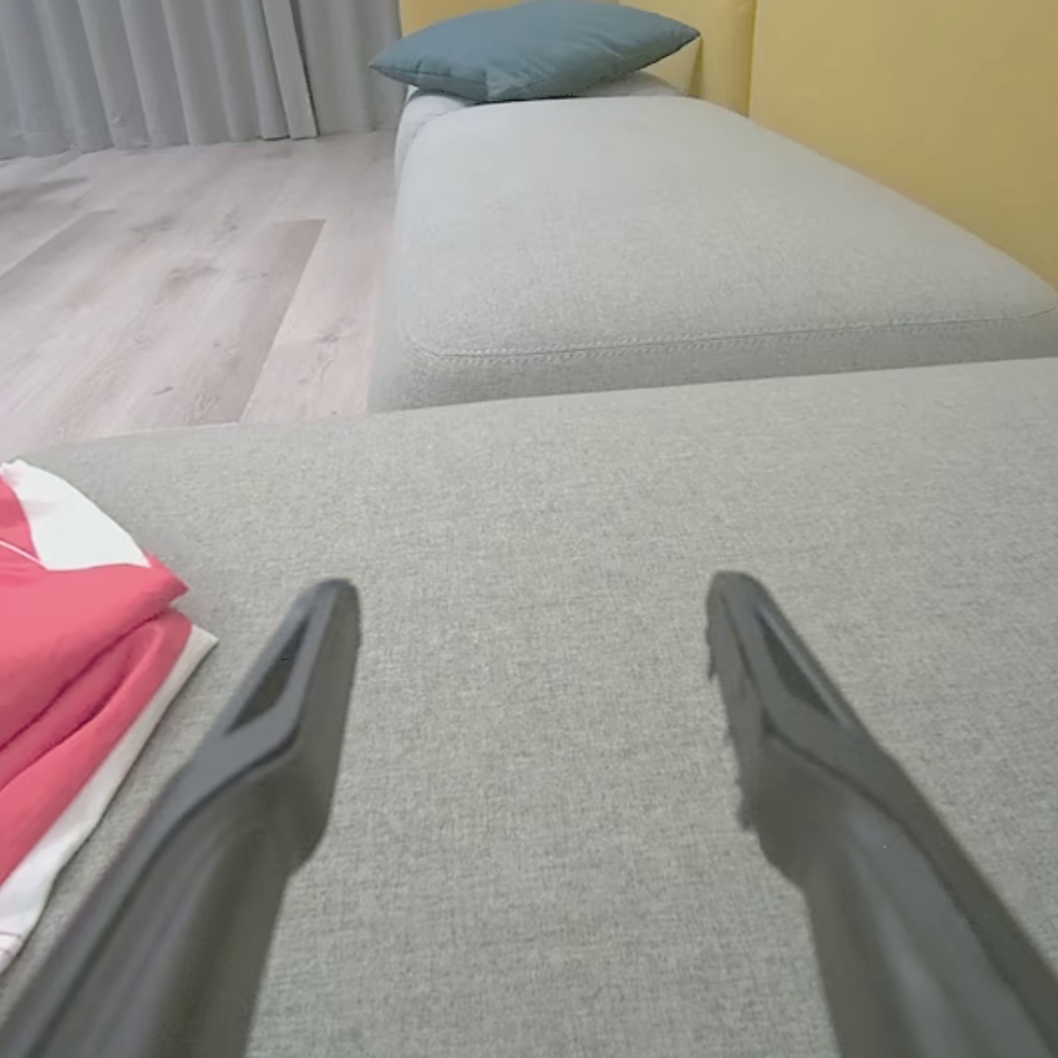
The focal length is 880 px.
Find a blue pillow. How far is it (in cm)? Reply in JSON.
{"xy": [529, 46], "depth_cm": 158.0}
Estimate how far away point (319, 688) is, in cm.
8.8
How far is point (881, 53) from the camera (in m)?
1.05
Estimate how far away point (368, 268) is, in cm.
196.2
